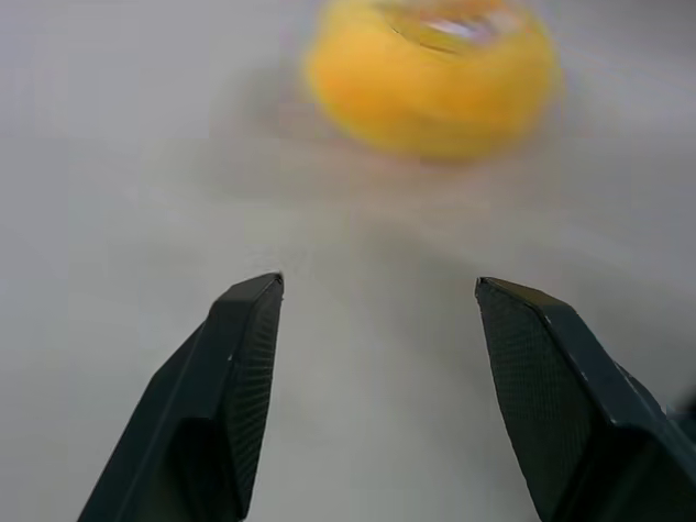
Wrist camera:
1. From this vantage point, how far off is pixel (246, 330)?
2.8 inches.
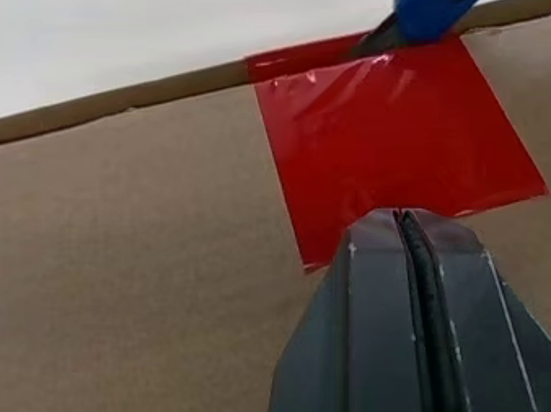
2. From this vantage point, how far off is pixel (106, 352)?
4.2 inches.
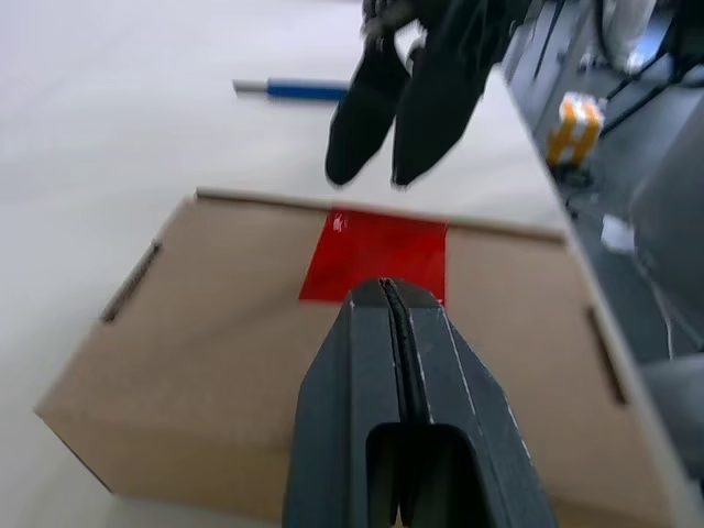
3. From this vantage point, how far off is the blue cutter near (290, 88)?
14.9 inches.
